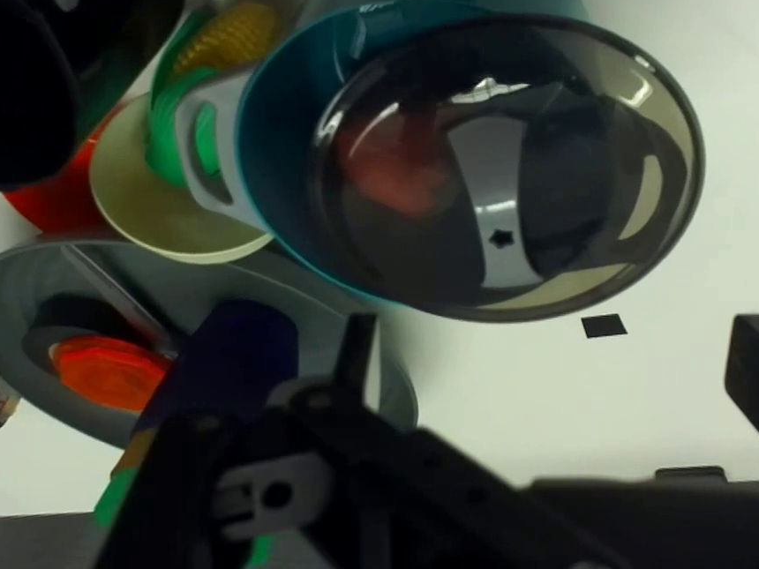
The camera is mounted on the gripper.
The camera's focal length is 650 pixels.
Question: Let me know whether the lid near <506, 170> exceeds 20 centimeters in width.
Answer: No.

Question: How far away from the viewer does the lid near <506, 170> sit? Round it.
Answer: Approx. 17 centimeters.

